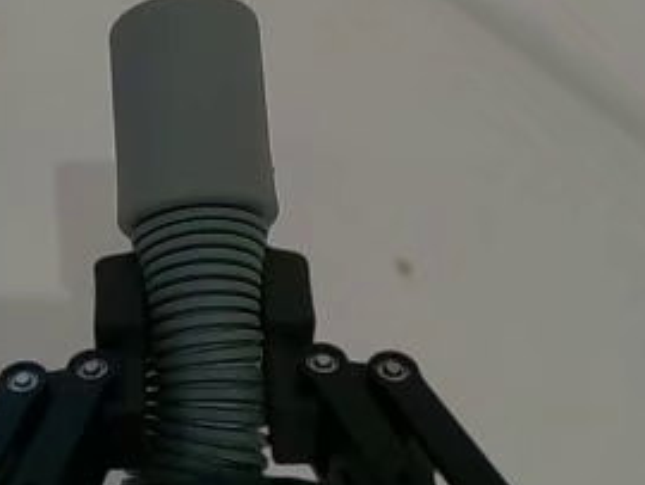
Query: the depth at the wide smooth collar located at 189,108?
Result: 6.5 in.
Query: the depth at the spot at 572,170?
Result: 15.3 in.
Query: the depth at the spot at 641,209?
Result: 15.4 in.
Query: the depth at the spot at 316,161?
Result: 13.4 in.
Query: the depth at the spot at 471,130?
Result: 15.0 in.
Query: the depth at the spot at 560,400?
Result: 12.3 in.
